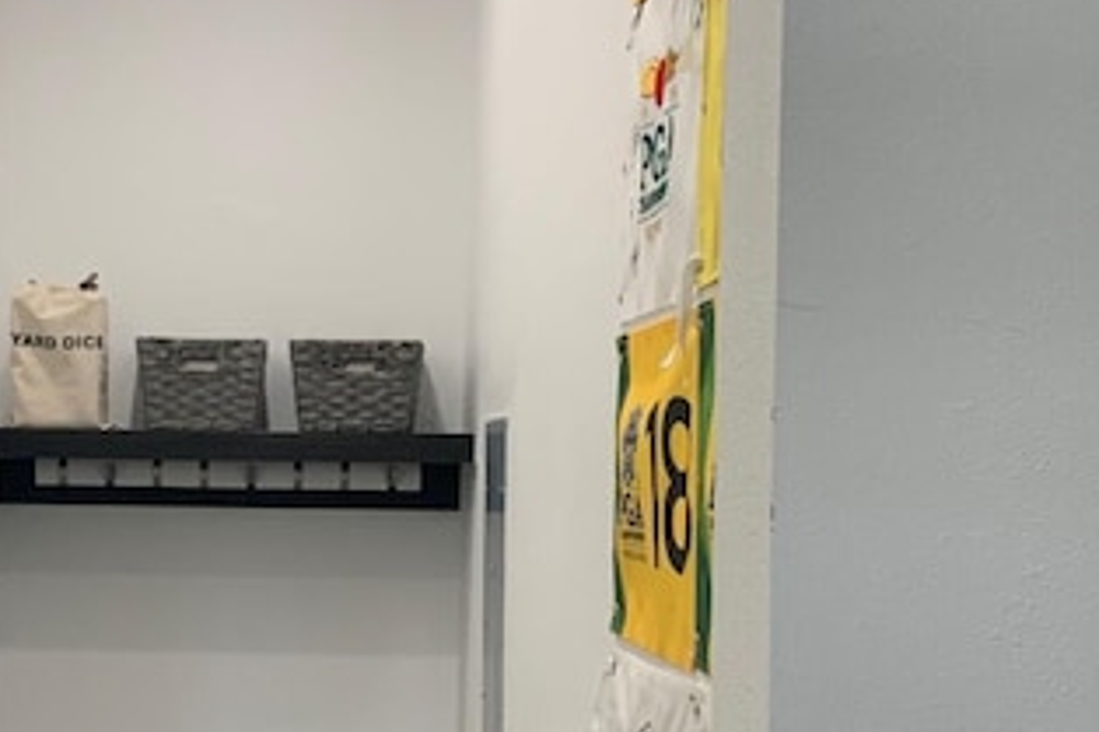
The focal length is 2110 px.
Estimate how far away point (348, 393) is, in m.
4.43
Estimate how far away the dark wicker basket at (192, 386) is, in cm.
444.1
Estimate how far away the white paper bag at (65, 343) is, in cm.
443.4
